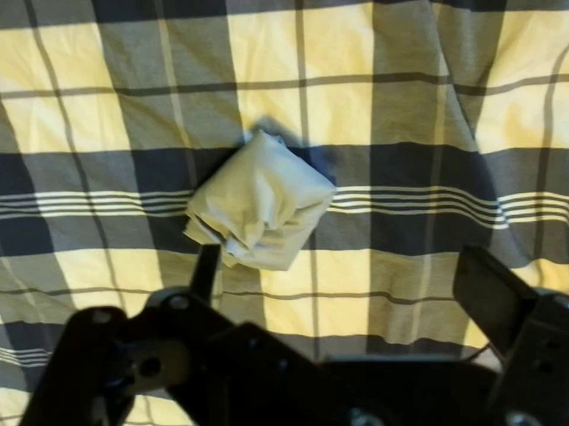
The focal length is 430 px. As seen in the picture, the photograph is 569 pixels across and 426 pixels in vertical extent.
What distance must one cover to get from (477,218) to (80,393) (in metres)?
0.549

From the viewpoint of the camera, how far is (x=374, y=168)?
1.797ft

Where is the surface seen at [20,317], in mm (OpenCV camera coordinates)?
(-456, 181, 722)

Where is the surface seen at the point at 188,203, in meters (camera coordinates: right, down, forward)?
(-0.126, -0.012, 0.558)

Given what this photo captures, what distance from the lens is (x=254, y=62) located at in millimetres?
497

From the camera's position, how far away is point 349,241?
1.983ft

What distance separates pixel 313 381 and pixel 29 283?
741mm

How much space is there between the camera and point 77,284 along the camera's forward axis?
67.4 cm

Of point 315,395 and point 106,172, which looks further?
point 106,172

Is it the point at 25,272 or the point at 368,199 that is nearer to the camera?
the point at 368,199

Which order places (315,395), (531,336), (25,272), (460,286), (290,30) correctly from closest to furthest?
(315,395) < (531,336) < (460,286) < (290,30) < (25,272)

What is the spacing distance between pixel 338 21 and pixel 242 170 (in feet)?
0.629

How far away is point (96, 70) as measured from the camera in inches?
20.25

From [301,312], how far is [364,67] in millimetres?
367

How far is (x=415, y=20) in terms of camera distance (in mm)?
461

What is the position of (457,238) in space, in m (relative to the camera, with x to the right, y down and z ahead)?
(0.223, 0.034, 0.582)

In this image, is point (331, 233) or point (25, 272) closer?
point (331, 233)

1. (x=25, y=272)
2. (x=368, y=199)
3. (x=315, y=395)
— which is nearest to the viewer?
(x=315, y=395)

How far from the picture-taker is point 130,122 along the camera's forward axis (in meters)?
0.544

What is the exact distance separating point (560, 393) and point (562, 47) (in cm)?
49.3

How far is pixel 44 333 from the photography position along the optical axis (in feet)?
2.408

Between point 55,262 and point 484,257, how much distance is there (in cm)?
66.5

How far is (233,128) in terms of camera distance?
539mm
